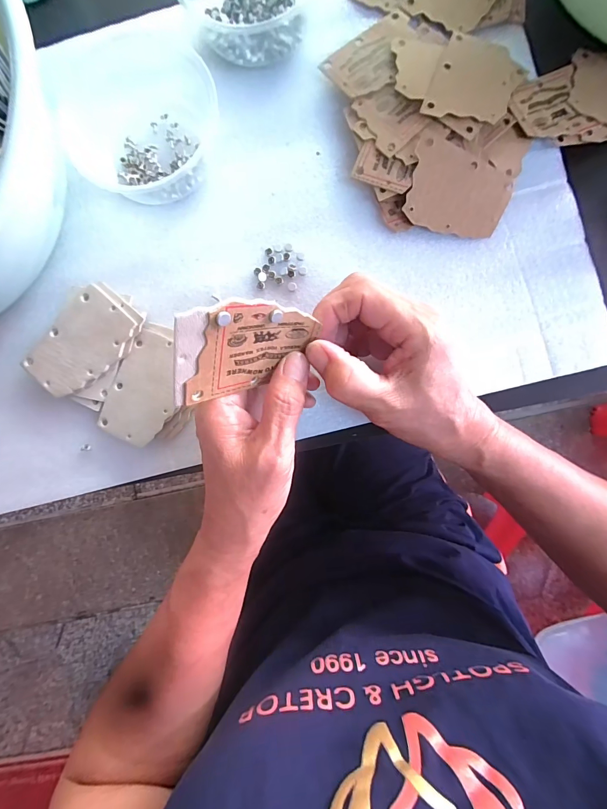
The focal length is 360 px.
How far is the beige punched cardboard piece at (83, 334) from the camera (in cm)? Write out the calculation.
Opposite edges: (121, 298), (47, 391)
Real span ≈ 9.2 cm
Span in the image = √((121 − 47)² + (391 − 298)²) = 119 px
Distance from the camera = focal length × real span / span in the image = 360 × 9.2 / 119 = 27.8 cm
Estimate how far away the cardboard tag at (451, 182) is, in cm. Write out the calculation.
Opposite edges: (412, 175), (510, 199)
Real span ≈ 7.4 cm
Span in the image = √((510 − 412)² + (199 − 175)²) = 101 px
Distance from the camera = focal length × real span / span in the image = 360 × 7.4 / 101 = 26.4 cm
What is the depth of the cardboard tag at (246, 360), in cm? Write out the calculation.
Opposite edges: (174, 368), (319, 324)
Real span ≈ 8.0 cm
Span in the image = √((319 − 174)² + (368 − 324)²) = 152 px
Distance from the camera = focal length × real span / span in the image = 360 × 8.0 / 152 = 18.9 cm
